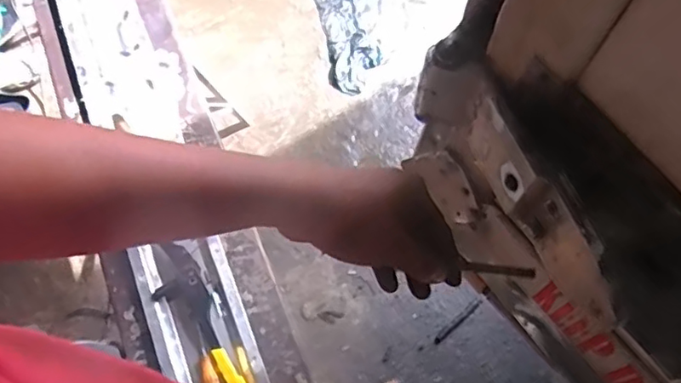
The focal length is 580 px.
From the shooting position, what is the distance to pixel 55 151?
0.352 m

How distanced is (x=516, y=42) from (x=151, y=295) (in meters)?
0.749

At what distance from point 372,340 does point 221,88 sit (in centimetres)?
84.0

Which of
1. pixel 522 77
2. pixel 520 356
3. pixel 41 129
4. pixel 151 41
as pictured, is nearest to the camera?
pixel 41 129

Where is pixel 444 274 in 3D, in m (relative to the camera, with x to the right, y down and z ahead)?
(0.080, 0.063, 0.444)

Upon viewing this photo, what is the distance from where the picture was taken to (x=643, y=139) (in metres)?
0.395

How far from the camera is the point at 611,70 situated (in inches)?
15.25

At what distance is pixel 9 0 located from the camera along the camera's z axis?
171.7 centimetres

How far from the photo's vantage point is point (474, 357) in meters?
1.447

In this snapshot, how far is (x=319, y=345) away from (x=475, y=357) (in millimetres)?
388

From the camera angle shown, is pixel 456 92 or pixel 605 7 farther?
pixel 456 92

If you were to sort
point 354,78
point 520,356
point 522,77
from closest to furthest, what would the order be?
point 522,77, point 520,356, point 354,78

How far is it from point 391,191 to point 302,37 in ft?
5.045

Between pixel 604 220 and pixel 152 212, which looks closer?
pixel 152 212

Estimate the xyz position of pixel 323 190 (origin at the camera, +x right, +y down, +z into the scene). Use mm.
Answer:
(-12, -1, 409)

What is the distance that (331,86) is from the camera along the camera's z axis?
1798mm

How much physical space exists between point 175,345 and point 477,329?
0.808 metres

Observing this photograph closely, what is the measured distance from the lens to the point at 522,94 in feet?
1.527

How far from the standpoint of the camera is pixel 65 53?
1220mm

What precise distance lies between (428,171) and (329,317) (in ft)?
3.032

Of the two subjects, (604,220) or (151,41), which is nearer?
(604,220)

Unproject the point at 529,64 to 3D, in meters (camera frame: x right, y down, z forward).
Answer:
(0.142, -0.096, 0.438)

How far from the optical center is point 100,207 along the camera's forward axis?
381mm
